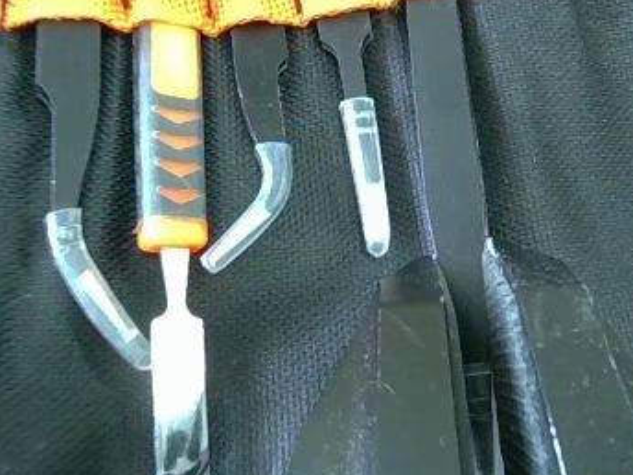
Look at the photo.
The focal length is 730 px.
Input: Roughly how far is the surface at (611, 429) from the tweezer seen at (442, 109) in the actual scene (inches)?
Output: 2.5 inches
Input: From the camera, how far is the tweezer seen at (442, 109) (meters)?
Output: 0.112 meters
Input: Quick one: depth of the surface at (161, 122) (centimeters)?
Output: 11.7 centimeters
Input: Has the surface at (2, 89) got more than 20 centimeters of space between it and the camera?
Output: no
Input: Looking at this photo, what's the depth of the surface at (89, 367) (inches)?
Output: 4.1 inches
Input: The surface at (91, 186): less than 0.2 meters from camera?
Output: yes
